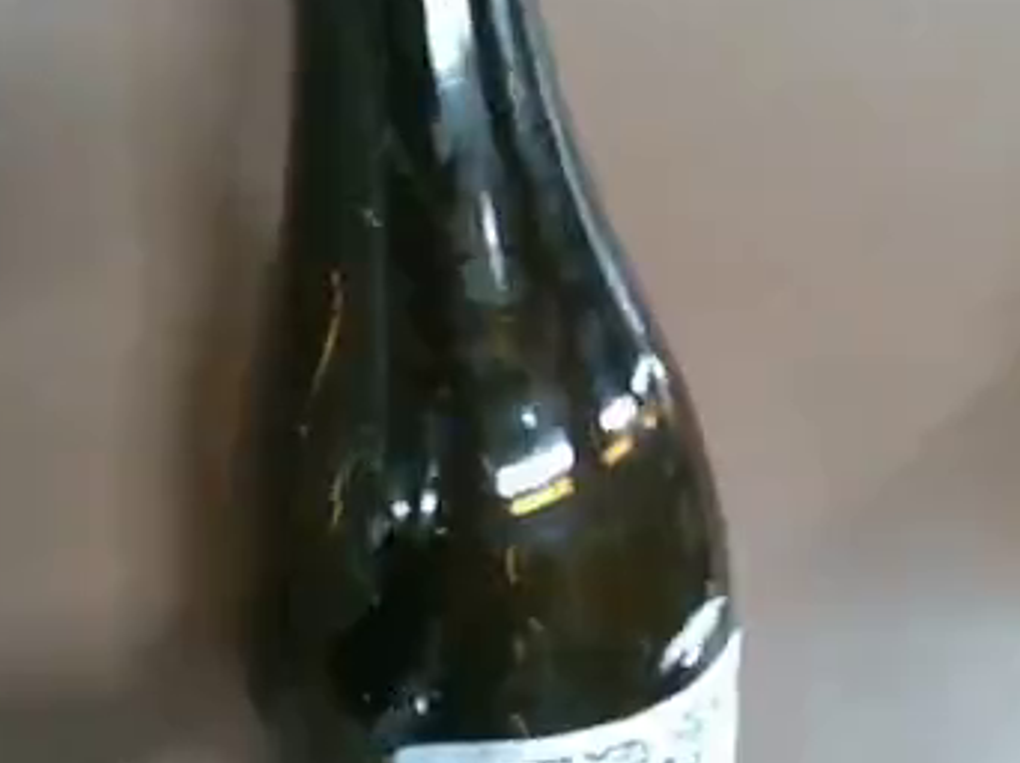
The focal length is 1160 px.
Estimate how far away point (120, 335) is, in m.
0.197
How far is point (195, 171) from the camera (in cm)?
19.6
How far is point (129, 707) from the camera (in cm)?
22.1
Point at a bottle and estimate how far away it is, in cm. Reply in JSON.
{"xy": [493, 540], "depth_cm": 16.0}
